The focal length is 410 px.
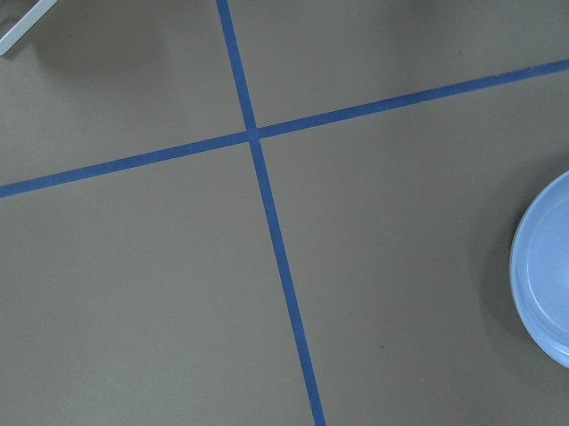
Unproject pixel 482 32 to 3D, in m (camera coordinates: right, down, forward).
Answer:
(0.184, -0.171, 0.384)

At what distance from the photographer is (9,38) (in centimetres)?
36.4

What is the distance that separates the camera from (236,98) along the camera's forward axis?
0.38m

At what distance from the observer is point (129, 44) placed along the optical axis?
374 millimetres

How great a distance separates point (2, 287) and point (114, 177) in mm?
145

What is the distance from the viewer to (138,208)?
1.241ft

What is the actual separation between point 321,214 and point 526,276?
0.20 m

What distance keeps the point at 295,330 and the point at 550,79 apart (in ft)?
1.10

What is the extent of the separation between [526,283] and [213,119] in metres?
0.33

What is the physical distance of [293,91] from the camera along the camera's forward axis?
1.247 ft

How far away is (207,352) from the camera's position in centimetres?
38.4

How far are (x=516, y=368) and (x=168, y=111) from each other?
40.7cm

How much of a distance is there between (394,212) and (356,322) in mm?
109

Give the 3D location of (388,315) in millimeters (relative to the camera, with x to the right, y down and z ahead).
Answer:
(97, 94, 389)

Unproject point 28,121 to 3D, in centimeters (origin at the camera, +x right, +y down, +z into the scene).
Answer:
(-23.2, -8.6, 37.3)

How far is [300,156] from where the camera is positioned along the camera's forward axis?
38.2 centimetres

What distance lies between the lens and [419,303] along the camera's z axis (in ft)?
1.28

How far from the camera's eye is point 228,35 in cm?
37.6
